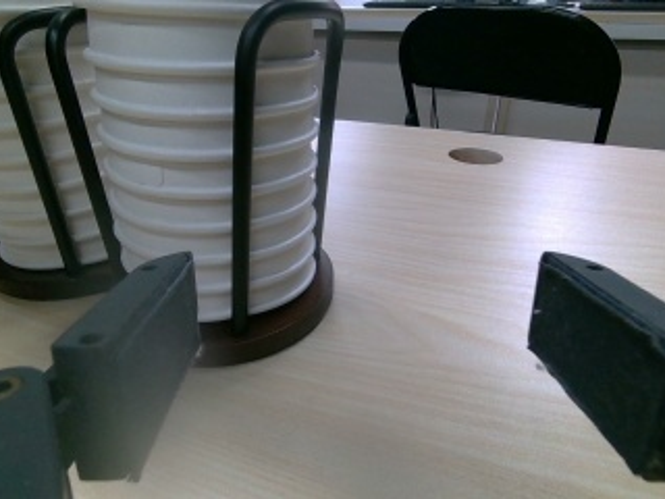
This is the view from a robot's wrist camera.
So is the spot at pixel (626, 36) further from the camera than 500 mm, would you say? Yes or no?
yes
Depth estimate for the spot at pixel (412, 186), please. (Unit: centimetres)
35.8 cm
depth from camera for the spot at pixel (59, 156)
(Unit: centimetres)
20.1 cm
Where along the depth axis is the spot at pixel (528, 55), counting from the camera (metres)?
0.847 m
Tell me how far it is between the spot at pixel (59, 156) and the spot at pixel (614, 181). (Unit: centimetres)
39.0 cm
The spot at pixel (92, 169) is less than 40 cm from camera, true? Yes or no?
yes
